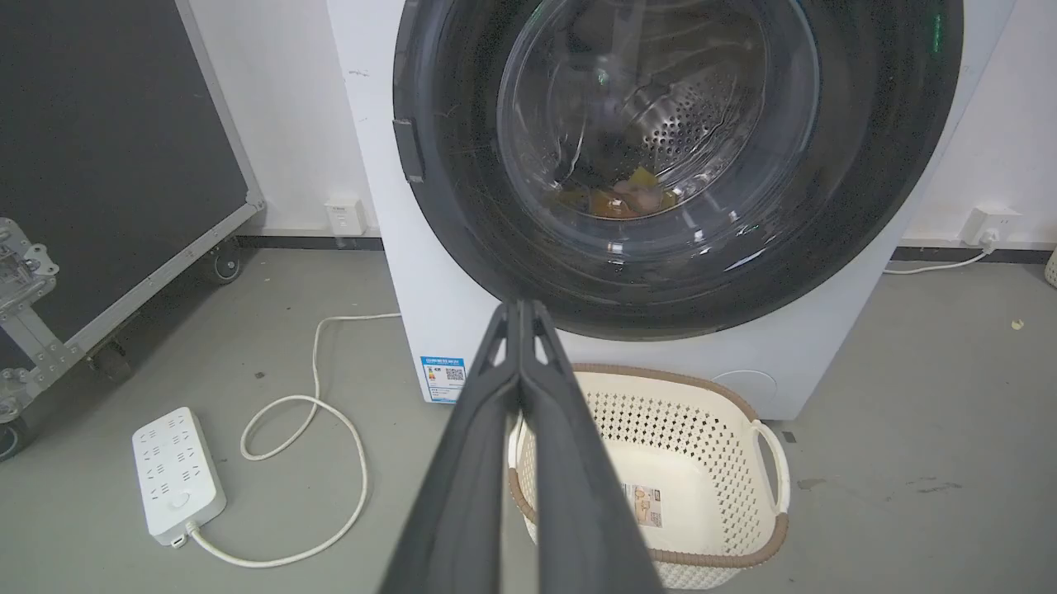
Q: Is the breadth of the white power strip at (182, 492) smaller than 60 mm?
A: No
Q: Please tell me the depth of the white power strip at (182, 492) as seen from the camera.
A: 583 mm
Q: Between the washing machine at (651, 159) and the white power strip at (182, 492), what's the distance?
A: 812 mm
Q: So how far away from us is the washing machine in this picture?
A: 460 mm
